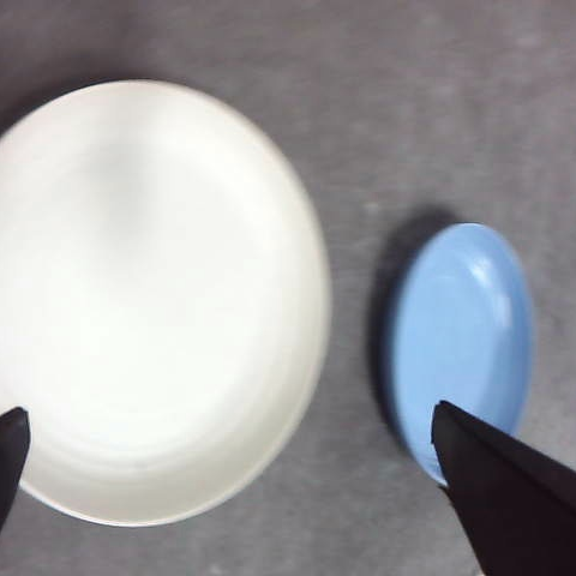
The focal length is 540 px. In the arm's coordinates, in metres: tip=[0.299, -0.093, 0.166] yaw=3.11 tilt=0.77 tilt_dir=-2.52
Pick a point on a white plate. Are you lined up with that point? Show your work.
White plate: at (132, 293)
Where the gripper would land if it went straight down: (32, 379)
Error right in the image ≈ 0.047 m
Error up in the image ≈ 0.039 m
Image right, in the arm's axes = (cos(yaw), sin(yaw)) = (cos(3.11), sin(3.11)) = (-1.000, 0.032)
Image up, in the arm's axes = (-sin(yaw), cos(yaw)) = (-0.032, -1.000)
Move = error right · image right + error up · image up = 0.047 · (-1.000, 0.032) + 0.039 · (-0.032, -1.000) = (-0.048, -0.037) m
New position = tip + move = (0.299, -0.093) + (-0.048, -0.037) = (0.251, -0.130) m
Length of the move = √((-0.048)² + (-0.037)²) = 0.061 m
Lined up (within 0.02 m)? 0.061 ≥ 0.02, so no
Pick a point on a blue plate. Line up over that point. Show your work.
Blue plate: at (460, 347)
Where the gripper would land if it went straight down: (32, 379)
Error right in the image ≈ 0.337 m
Error up in the image ≈ 0.007 m
Image right, in the arm's axes = (cos(yaw), sin(yaw)) = (cos(3.11), sin(3.11)) = (-1.000, 0.032)
Image up, in the arm's axes = (-sin(yaw), cos(yaw)) = (-0.032, -1.000)
Move = error right · image right + error up · image up = 0.337 · (-1.000, 0.032) + 0.007 · (-0.032, -1.000) = (-0.337, 0.004) m
New position = tip + move = (0.299, -0.093) + (-0.337, 0.004) = (-0.038, -0.089) m
Length of the move = √((-0.337)² + 0.004²) = 0.337 m
Already lined up (within 0.02 m)? 0.337 ≥ 0.02, so no
